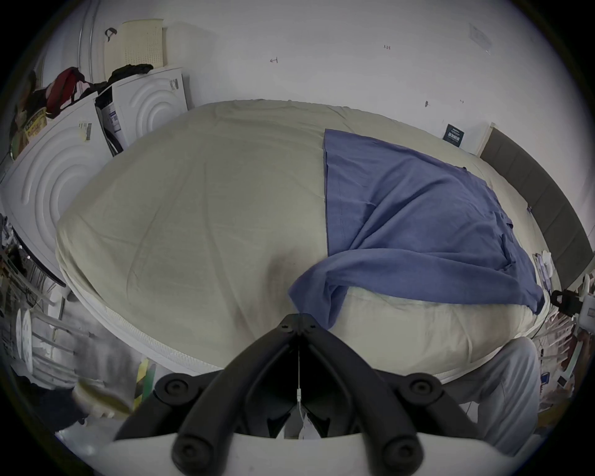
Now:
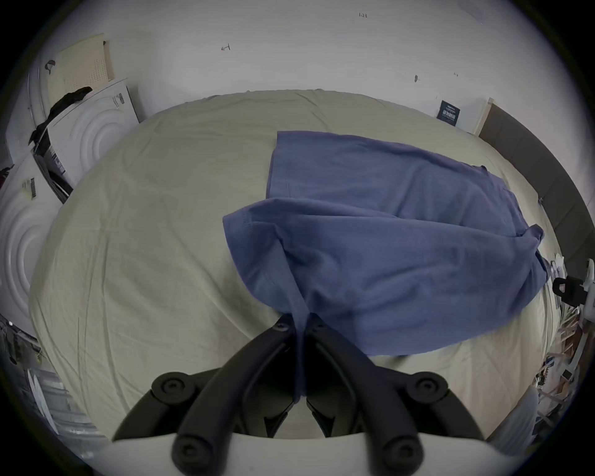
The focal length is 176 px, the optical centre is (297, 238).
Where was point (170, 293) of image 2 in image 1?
[273, 181]
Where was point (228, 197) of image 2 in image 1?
[303, 152]
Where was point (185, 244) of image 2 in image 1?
[281, 165]
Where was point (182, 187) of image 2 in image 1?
[269, 145]
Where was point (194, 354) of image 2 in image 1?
[290, 202]
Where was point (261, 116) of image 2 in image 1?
[309, 119]
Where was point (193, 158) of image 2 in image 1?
[270, 133]
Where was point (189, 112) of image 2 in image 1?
[245, 108]
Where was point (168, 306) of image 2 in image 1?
[272, 185]
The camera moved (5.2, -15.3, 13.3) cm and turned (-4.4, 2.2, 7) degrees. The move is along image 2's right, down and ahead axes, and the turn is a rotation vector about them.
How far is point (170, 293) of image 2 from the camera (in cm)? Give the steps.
Match in image 1: (273, 181)
Lens distortion: too large to triangulate
Depth ≈ 12.4 cm
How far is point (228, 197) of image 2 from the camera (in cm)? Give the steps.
Match in image 1: (303, 152)
Lens distortion: too large to triangulate
Depth ≈ 18.2 cm
